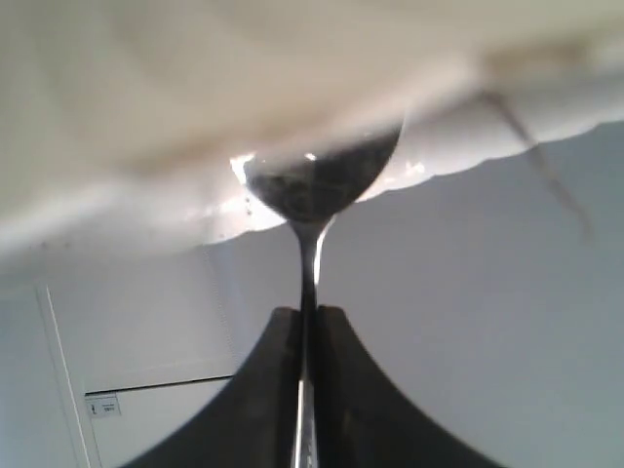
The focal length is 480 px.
sensor-to-pixel column 559, row 244 distance (centimetres)	69.0
lens-to-pixel column 497, row 417 distance (centimetres)	77.7
pixel column 201, row 400 vs pixel column 519, row 216 closest	pixel column 519, row 216
